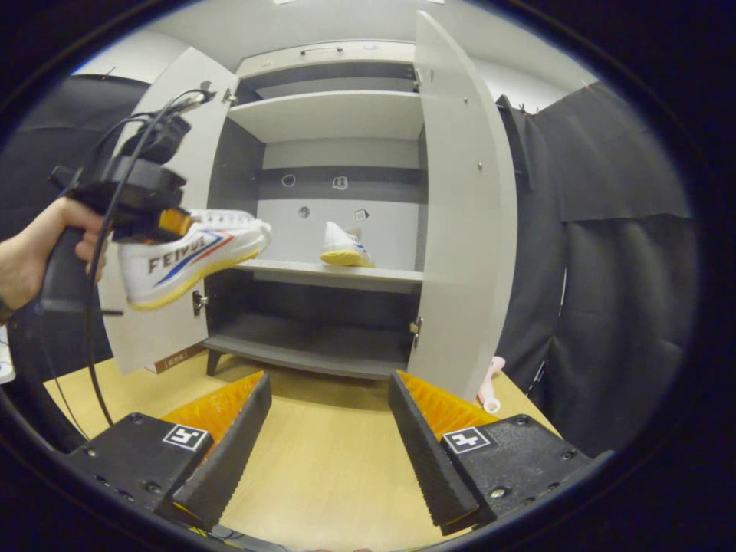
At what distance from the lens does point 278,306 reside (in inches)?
28.04

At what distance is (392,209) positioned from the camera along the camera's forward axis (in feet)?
2.193

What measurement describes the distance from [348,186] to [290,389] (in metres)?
0.630

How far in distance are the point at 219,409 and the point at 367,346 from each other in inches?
18.53

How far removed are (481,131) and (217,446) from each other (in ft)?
0.941

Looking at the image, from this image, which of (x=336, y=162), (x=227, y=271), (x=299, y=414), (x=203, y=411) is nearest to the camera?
(x=203, y=411)

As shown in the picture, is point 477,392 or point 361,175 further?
point 361,175

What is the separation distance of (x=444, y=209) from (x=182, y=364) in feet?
2.385

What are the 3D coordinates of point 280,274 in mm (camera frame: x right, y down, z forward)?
(-259, -4, 697)

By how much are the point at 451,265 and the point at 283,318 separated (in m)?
0.549

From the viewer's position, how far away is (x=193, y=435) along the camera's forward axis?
5.3 cm

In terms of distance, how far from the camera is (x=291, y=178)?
674 millimetres

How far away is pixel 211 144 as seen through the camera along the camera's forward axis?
39.1cm

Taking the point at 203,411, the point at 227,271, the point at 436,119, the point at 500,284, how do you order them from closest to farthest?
1. the point at 203,411
2. the point at 500,284
3. the point at 436,119
4. the point at 227,271

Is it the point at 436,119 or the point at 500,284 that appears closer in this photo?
the point at 500,284

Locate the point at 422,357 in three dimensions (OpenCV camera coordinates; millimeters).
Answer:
(86, 139, 351)

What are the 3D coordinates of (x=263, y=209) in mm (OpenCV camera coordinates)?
(-319, -238, 691)

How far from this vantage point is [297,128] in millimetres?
561

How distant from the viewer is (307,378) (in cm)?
55.2

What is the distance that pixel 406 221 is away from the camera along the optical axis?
2.195ft

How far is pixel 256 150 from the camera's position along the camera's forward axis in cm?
60.4

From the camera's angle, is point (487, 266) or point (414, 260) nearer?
point (487, 266)

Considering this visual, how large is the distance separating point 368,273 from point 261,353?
28.0cm
